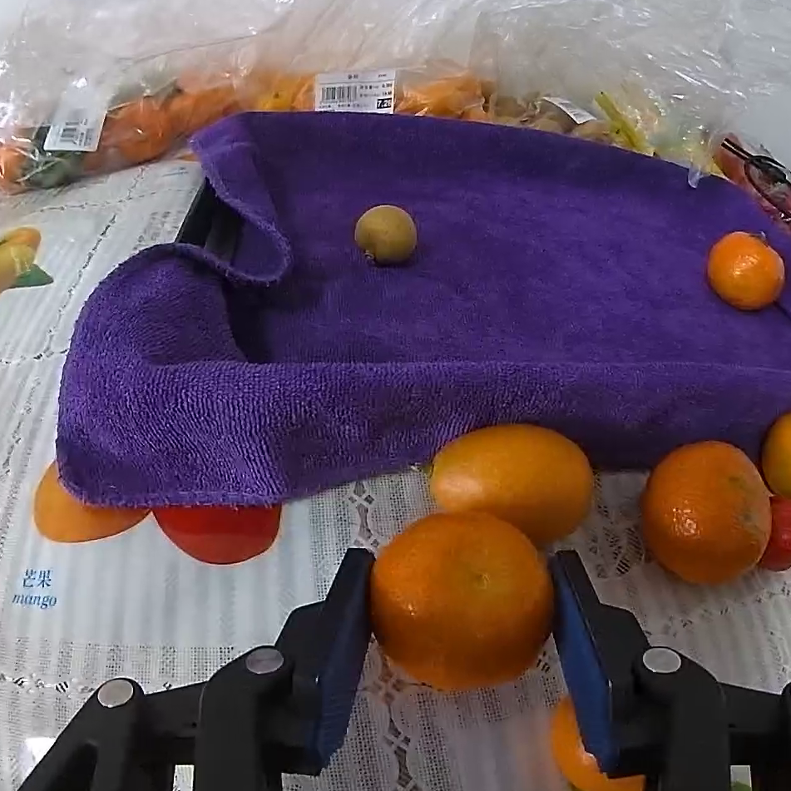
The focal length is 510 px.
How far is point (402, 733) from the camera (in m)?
0.103
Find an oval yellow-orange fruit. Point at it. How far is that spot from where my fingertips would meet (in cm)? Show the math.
Where the fingertips would meet: pixel (459, 566), depth ≈ 13.1 cm
Oval yellow-orange fruit: pixel (512, 481), depth ≈ 12.3 cm
Ahead = object depth - fingertip depth = 12.3 - 13.1 = -0.8 cm
Right of the fingertips ≈ 1.3 cm
Down from the fingertips ≈ -2.3 cm
Distance = √(ahead² + right² + down²) = √((-0.8)² + 1.3² + (-2.3)²) = 2.8 cm
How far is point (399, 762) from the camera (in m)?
0.098
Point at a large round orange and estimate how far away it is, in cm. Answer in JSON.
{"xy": [462, 599], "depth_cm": 9.6}
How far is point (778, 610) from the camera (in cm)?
14.0
